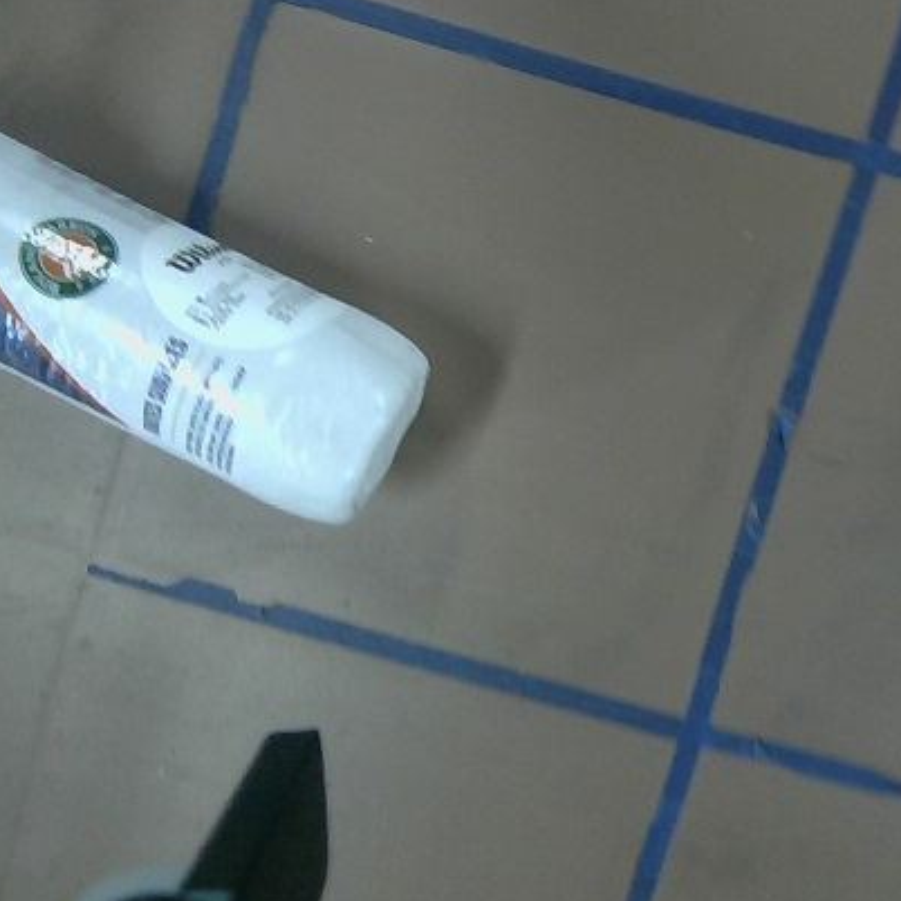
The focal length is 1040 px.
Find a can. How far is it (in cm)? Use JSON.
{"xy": [261, 379], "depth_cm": 33.9}
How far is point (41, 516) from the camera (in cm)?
41.4
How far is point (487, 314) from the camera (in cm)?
40.7
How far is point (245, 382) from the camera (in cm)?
33.9
